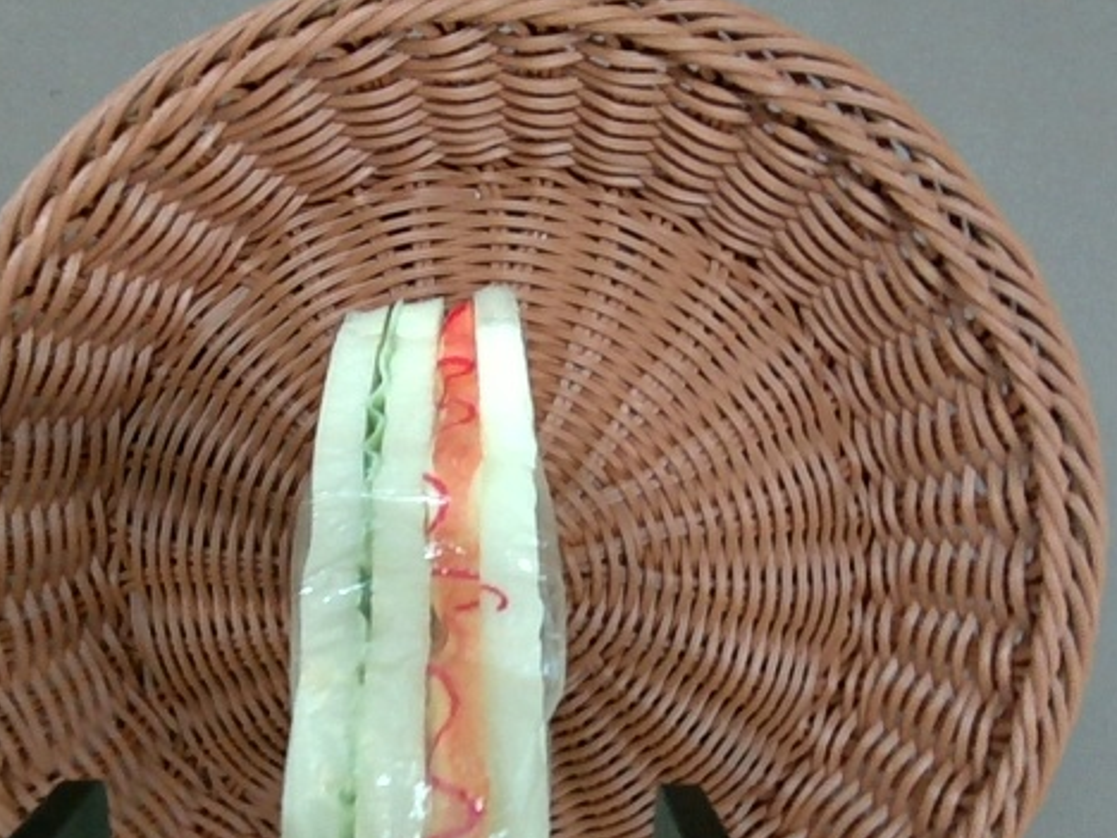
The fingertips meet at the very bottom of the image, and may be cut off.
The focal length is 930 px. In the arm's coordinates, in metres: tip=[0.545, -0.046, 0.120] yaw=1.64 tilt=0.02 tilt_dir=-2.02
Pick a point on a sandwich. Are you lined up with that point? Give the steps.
Sandwich: pixel (416, 609)
Going straight down, the gripper lands at: (390, 791)
Offset right in the picture ~ 0.004 m
Offset up in the picture ~ 0.027 m
Picture right, in the arm's axes = (cos(yaw), sin(yaw)) = (cos(1.64), sin(1.64)) = (-0.069, 0.998)
Picture up, in the arm's axes = (-sin(yaw), cos(yaw)) = (-0.998, -0.069)
Move = offset right * picture right + offset up * picture up = 0.004 * (-0.069, 0.998) + 0.027 * (-0.998, -0.069) = (-0.027, 0.002) m
New position = tip + move = (0.545, -0.046) + (-0.027, 0.002) = (0.518, -0.044) m
Length of the move = sqrt((-0.027)**2 + 0.002**2) = 0.027 m
Lined up (within 0.02 m)? 0.027 >= 0.02, so no
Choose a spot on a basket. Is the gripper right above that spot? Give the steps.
Basket: pixel (810, 516)
Going straight down, the gripper lands at: (390, 791)
Offset right in the picture ~ 0.110 m
Offset up in the picture ~ 0.030 m
Picture right, in the arm's axes = (cos(yaw), sin(yaw)) = (cos(1.64), sin(1.64)) = (-0.069, 0.998)
Picture up, in the arm's axes = (-sin(yaw), cos(yaw)) = (-0.998, -0.069)
Move = offset right * picture right + offset up * picture up = 0.110 * (-0.069, 0.998) + 0.030 * (-0.998, -0.069) = (-0.038, 0.108) m
New position = tip + move = (0.545, -0.046) + (-0.038, 0.108) = (0.507, 0.062) m
Length of the move = sqrt((-0.038)**2 + 0.108**2) = 0.114 m
Lined up (within 0.02 m)? 0.114 >= 0.02, so no
